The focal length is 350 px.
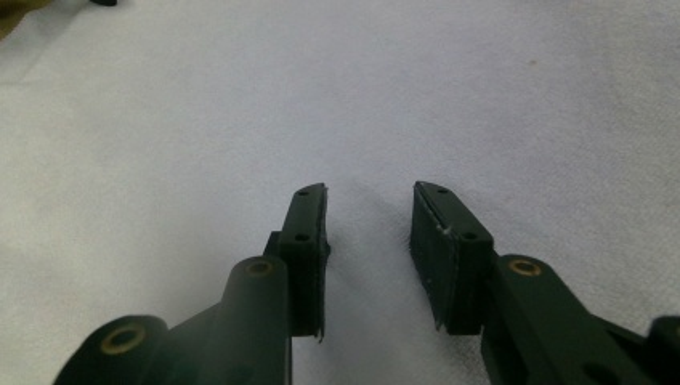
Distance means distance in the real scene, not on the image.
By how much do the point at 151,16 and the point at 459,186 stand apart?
24.1cm

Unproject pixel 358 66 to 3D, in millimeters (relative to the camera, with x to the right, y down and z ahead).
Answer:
(10, -63, 174)

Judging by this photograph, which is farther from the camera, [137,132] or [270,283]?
[137,132]

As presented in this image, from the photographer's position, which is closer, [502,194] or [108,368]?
[108,368]

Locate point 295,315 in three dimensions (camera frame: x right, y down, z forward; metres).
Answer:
(-0.010, 0.027, 0.076)

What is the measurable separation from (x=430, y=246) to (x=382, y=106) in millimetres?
90

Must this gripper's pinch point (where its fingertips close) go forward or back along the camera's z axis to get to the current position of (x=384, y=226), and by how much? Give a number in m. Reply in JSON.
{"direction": "forward", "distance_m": 0.026}

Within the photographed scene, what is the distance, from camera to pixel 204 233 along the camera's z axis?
0.523 feet

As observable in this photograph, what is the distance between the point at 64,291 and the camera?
16.5 cm

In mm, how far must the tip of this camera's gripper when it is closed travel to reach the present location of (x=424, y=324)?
44

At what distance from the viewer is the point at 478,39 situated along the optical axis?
6.38 inches

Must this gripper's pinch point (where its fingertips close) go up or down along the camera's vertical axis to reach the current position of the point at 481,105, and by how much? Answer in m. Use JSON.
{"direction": "up", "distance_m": 0.044}

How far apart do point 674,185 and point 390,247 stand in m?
0.10

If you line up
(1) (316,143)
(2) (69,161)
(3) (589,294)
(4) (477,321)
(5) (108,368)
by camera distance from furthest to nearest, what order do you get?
(2) (69,161) → (1) (316,143) → (3) (589,294) → (4) (477,321) → (5) (108,368)

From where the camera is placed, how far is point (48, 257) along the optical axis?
176 millimetres

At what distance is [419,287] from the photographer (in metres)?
0.12

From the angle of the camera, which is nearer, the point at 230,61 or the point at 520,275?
the point at 520,275

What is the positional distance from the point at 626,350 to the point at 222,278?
0.13m

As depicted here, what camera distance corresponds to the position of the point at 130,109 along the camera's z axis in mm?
208

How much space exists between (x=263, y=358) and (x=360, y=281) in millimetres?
85

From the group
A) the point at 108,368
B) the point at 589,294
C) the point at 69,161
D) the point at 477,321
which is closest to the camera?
the point at 108,368

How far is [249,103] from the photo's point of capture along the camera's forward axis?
0.604 ft

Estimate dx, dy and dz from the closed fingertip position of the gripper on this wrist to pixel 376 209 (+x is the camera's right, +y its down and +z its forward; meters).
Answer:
(0.006, 0.000, 0.029)

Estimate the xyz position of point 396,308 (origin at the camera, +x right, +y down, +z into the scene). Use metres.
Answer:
(0.020, 0.041, 0.124)

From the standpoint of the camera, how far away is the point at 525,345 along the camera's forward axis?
0.06 meters

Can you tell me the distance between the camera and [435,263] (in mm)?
85

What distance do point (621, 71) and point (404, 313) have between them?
5.07 inches
